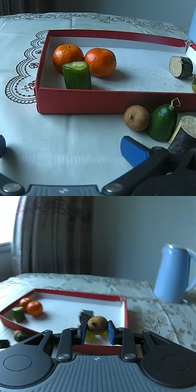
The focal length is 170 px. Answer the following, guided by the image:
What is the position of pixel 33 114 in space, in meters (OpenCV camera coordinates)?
(-0.067, 0.018, 0.173)

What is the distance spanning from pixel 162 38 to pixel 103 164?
0.300 m

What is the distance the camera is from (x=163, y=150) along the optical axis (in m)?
0.098

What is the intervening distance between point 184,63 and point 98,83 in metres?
0.149

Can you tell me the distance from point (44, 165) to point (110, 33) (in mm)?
266

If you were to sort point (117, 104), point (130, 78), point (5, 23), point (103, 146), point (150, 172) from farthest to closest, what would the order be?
1. point (5, 23)
2. point (130, 78)
3. point (117, 104)
4. point (103, 146)
5. point (150, 172)

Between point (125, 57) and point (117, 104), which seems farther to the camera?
point (125, 57)

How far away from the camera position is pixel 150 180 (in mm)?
66

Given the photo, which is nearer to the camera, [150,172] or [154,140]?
[150,172]

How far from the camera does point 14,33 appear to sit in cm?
36.0

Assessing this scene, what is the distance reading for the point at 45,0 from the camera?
43.37 inches

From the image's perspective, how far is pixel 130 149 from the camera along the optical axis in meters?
0.128

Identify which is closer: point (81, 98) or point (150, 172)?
point (150, 172)

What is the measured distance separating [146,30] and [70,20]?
0.735 feet

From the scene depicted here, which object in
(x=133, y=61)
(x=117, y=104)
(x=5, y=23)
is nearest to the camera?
(x=117, y=104)

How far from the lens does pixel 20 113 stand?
172 millimetres

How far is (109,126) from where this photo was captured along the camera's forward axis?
0.175 meters

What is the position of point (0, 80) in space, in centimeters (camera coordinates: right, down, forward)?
(-13.3, -2.5, 21.2)

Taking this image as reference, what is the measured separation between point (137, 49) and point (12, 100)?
257mm

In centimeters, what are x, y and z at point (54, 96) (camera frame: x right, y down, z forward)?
(-4.0, -0.1, 16.0)

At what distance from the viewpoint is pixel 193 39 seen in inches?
20.14

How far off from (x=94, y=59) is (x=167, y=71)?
144mm

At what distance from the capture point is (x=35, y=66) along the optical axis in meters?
0.250
